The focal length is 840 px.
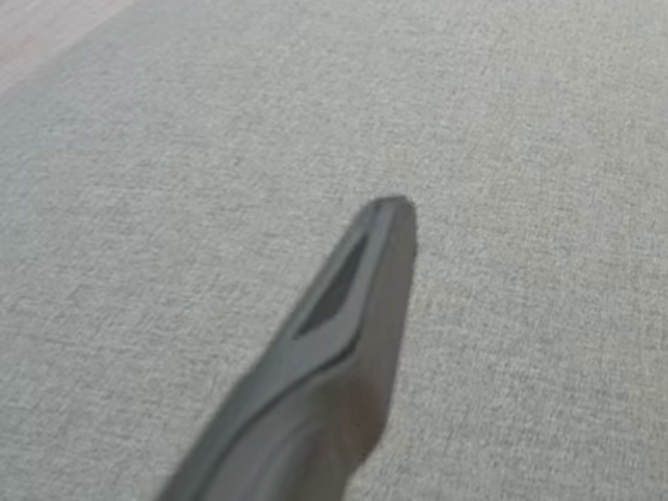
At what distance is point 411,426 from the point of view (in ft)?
0.741

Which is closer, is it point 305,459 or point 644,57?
point 305,459

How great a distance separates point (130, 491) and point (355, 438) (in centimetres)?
15.2

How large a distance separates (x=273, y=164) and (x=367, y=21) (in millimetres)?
115

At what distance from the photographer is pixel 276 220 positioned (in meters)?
0.284

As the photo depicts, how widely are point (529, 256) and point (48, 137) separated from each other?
18.1 cm

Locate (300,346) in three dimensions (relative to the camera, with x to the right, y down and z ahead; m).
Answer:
(-0.003, 0.009, 0.084)

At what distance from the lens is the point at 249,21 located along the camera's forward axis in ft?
1.288

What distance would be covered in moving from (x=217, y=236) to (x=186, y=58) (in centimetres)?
12.0

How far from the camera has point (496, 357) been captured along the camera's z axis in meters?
0.237

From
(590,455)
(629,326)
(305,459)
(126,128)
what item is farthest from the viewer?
(126,128)

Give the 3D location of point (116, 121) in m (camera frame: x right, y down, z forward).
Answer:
(-0.078, -0.049, 0.338)

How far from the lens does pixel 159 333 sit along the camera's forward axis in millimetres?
256

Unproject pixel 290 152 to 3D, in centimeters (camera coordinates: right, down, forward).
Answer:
(-1.5, -3.5, 31.0)

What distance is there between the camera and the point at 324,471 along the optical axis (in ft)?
0.258

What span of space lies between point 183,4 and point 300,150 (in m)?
0.148

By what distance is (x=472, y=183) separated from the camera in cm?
28.9

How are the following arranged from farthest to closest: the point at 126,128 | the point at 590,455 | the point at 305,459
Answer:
the point at 126,128, the point at 590,455, the point at 305,459

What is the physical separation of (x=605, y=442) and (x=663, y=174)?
0.116m

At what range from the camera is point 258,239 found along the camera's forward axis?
27.8cm

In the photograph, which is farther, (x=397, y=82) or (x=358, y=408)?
(x=397, y=82)

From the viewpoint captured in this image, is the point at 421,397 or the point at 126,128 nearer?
the point at 421,397

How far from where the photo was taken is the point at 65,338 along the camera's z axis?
0.849 feet
